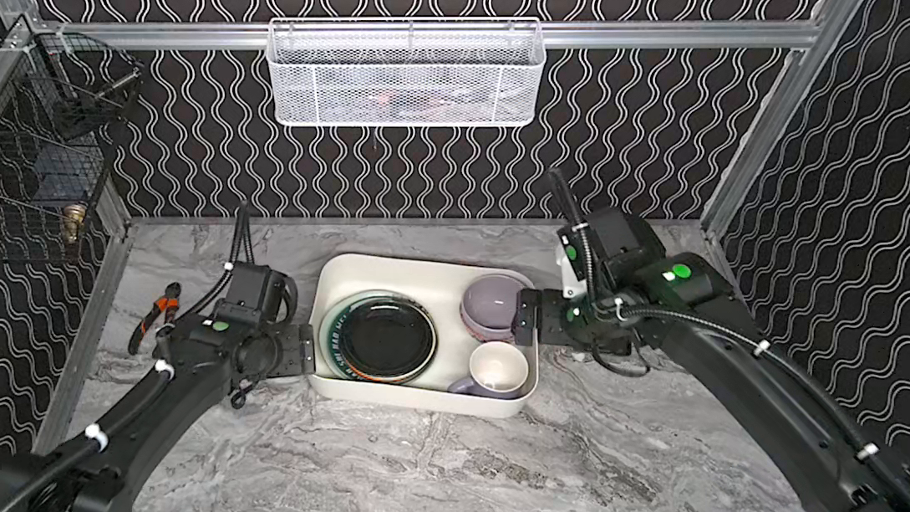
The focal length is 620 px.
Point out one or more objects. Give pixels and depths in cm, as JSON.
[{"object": "orange black pliers", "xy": [173, 288], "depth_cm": 111.2}, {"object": "white wire mesh basket", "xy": [482, 79], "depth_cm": 96.3}]
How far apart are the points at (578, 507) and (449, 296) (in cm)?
40.2
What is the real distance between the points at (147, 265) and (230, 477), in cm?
46.9
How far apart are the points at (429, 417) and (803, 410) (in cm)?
56.7
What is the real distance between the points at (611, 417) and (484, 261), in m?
0.364
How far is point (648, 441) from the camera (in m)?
0.943
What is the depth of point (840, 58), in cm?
93.0
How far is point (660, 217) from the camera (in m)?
1.265
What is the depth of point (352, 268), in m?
1.072
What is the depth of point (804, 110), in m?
1.009
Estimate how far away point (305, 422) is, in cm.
96.2
